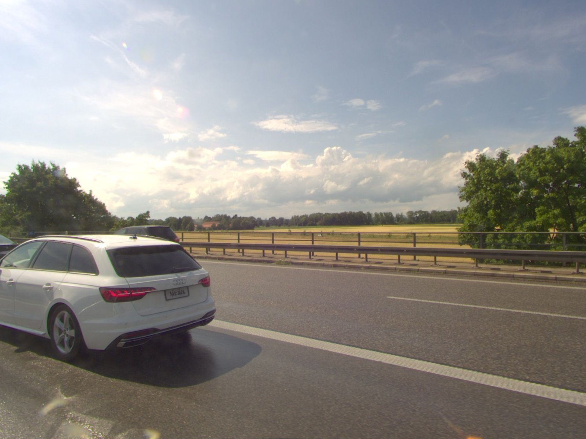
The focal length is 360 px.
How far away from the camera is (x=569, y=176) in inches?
622

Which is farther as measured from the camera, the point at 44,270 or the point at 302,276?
the point at 302,276

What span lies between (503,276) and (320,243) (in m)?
7.66

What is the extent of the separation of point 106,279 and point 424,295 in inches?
259

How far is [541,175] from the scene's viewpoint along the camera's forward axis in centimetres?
1654

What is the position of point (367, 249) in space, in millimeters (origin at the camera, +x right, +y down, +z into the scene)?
(2921, 1136, 14237)

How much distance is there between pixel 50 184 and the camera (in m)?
39.0

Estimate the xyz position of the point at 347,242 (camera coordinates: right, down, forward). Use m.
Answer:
(2.38, 0.99, 15.96)

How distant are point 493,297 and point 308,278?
4.82m

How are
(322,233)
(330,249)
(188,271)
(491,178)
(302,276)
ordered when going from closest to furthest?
(188,271), (302,276), (330,249), (322,233), (491,178)

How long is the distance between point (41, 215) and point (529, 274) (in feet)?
151

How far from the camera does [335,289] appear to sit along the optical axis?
351 inches

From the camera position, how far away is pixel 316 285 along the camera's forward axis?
9.38 m

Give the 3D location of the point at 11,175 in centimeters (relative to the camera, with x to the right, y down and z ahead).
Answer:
(-3136, -470, 3914)

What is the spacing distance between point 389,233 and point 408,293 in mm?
6985

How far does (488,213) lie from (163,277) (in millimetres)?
18521

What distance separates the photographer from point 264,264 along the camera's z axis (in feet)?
48.9

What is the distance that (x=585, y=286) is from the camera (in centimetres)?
954

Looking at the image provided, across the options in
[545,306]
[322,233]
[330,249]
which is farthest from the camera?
[322,233]

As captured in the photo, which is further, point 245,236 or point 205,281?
point 245,236

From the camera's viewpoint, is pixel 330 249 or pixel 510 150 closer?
pixel 330 249

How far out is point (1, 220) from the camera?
46.2 meters

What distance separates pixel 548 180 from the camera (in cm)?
1597
